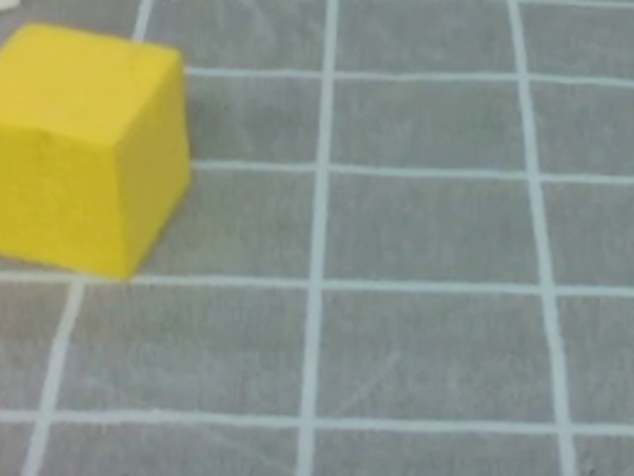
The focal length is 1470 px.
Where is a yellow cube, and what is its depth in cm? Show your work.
Position in the image: (69, 128)
Endpoints: (45, 262), (91, 34)
Apparent size = sqrt((91 - 45)^2 + (262 - 34)^2) = 233 px
Actual size ≈ 4.8 cm
Depth = focal length * actual size / apparent size = 1470 * 4.8 / 233 = 30.3 cm
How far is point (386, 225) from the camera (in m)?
0.33
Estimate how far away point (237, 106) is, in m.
0.36
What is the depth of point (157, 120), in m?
0.30
